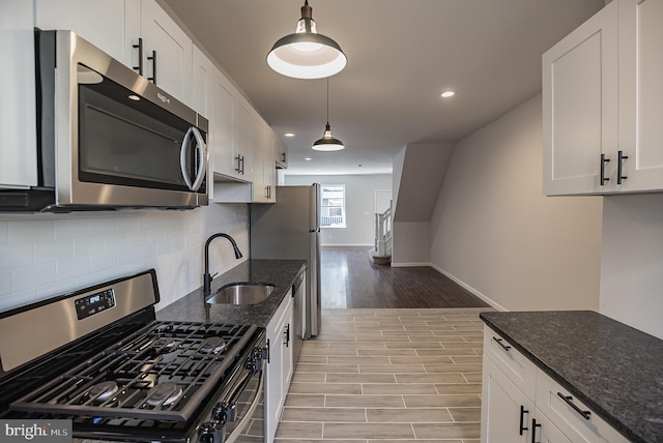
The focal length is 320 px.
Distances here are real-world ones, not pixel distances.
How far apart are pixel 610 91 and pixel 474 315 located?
3.60 meters

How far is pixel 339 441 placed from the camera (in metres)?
2.01

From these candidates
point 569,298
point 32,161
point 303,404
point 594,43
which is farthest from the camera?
point 569,298

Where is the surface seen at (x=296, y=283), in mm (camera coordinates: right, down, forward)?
(-302, 537, 2775)

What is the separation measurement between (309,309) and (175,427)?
2.76 meters

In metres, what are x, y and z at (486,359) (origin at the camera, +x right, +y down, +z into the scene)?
(0.81, 0.73, 1.67)

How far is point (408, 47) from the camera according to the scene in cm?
249

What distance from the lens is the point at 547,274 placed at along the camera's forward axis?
3449 mm

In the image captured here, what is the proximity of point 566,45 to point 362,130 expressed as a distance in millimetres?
3751

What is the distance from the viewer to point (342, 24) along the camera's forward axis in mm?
2160

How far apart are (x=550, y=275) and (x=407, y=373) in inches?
75.5

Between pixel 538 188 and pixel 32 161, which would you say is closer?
pixel 32 161

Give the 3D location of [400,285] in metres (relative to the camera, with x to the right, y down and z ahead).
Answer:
(1.30, 1.20, 6.02)

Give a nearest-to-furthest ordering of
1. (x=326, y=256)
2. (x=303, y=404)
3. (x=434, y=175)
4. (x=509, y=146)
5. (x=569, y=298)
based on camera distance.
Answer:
1. (x=303, y=404)
2. (x=569, y=298)
3. (x=509, y=146)
4. (x=434, y=175)
5. (x=326, y=256)

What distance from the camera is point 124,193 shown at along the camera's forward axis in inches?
37.4

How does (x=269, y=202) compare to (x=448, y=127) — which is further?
(x=448, y=127)

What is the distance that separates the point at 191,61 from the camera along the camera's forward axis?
1513 millimetres

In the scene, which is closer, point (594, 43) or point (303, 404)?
point (594, 43)

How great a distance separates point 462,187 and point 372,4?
446cm

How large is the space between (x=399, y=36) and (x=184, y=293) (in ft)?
7.68

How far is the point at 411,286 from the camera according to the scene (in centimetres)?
593

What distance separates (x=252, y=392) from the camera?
1.31m

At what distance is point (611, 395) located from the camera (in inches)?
39.3
